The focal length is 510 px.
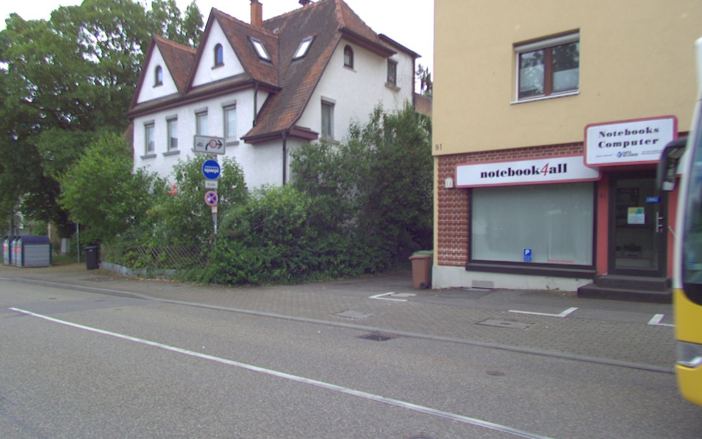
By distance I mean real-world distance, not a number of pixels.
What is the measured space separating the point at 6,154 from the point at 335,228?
21.7m

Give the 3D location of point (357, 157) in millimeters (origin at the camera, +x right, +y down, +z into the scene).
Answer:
(186, -2025, 17198)

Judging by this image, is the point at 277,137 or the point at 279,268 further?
the point at 277,137

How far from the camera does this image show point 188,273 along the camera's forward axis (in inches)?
613

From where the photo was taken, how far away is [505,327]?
882 centimetres

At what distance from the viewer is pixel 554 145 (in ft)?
39.3

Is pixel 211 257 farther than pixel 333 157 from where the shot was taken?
No

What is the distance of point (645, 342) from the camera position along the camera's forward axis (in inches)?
296

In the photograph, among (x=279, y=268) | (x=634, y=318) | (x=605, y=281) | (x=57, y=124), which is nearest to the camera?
(x=634, y=318)

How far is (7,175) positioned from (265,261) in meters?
22.4

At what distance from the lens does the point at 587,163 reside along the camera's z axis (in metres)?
10.7

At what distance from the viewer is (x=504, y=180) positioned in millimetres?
12758

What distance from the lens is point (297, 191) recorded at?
17157 millimetres

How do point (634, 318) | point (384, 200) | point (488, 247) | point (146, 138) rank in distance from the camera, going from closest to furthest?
point (634, 318), point (488, 247), point (384, 200), point (146, 138)

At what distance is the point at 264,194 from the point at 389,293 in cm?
611

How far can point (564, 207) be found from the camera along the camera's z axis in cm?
1217

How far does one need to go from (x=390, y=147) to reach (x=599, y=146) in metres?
9.29

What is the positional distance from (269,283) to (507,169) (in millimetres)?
7084

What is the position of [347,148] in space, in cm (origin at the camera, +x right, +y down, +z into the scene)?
(-16, -263, 1966)

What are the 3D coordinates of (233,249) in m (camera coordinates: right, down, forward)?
(-3.37, 0.83, 14.32)

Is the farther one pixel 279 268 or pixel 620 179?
pixel 279 268

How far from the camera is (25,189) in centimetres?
2925

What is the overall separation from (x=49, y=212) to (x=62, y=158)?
982cm
